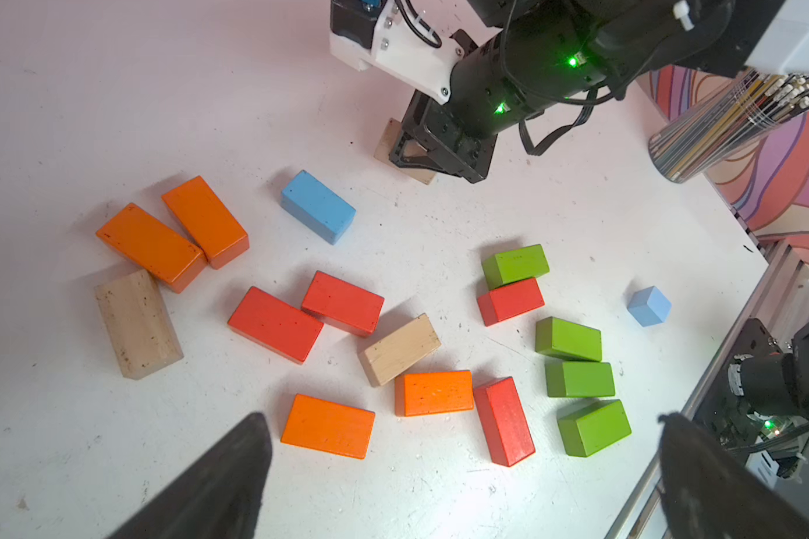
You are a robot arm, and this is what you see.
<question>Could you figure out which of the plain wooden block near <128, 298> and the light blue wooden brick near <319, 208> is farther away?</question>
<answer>The light blue wooden brick</answer>
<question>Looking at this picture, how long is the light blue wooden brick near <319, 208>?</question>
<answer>Approx. 6.1 cm</answer>
